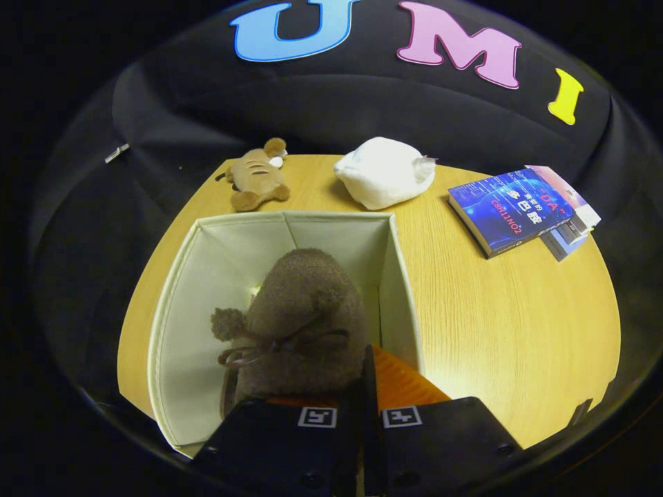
At what distance from the camera does pixel (239, 291) appear? Answer in cm.
Answer:
26.7
how far the book at pixel (510, 209) from the plush toy at pixel (255, 181)
Answer in cm.
Answer:
50.0
For my depth test, please say which of the table at pixel (505, 330) and the plush toy at pixel (255, 181) is the farther object.
Answer:
plush toy
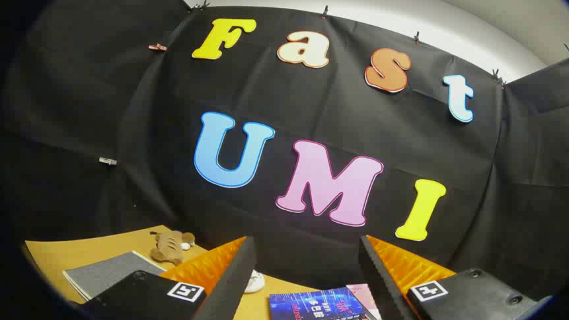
At what distance from the camera does pixel (186, 147) appear? Answer in cm.
Answer:
94.3
how far pixel (244, 125) from pixel (252, 153)
Answer in cm.
Answer:
14.3
For my depth test, please say which of pixel (400, 78) and pixel (125, 149) is the farther object.
Answer:
pixel (125, 149)
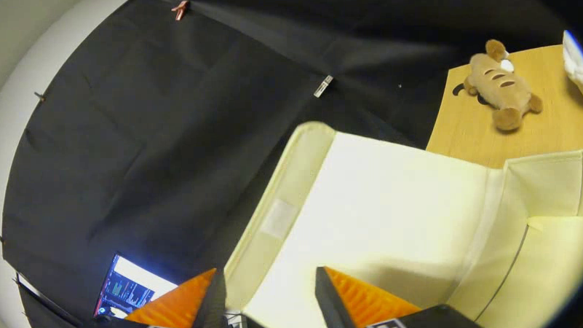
At what distance from the camera does pixel (218, 203) appear? Answer in cm.
Answer:
78.7
how far pixel (366, 74) from the lit laptop screen at pixel (128, 287)
Answer in cm.
Answer:
118.7
For my depth test, please say which of pixel (97, 150) and the lit laptop screen at pixel (128, 287) is the farther object.
Answer:
pixel (97, 150)
